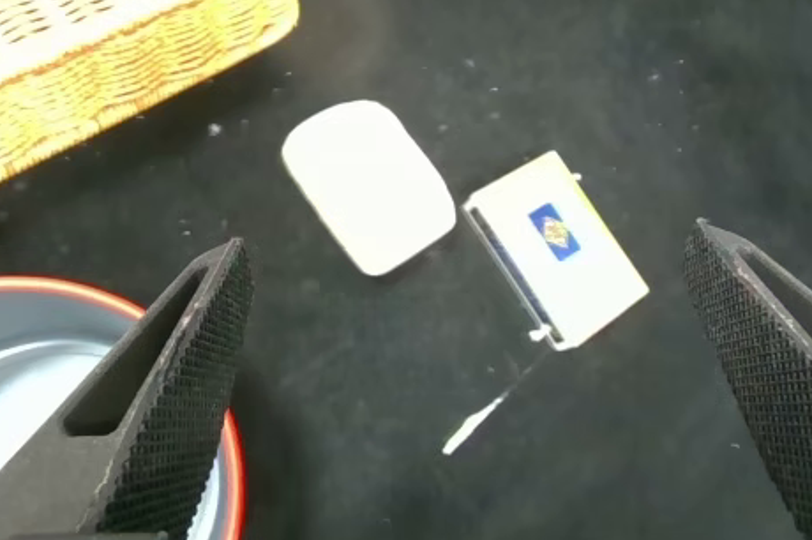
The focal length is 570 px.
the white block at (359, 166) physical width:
6.4 centimeters
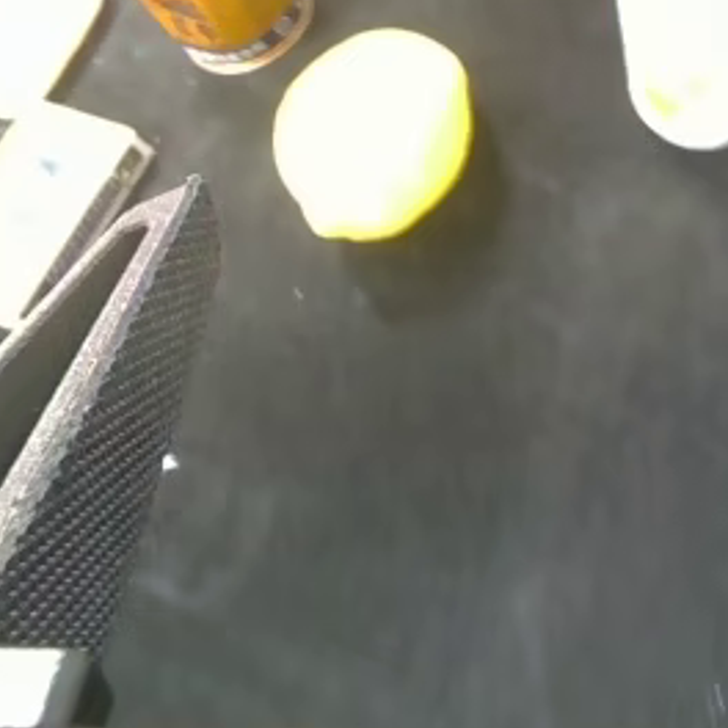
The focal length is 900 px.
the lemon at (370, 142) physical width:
7.5 centimeters
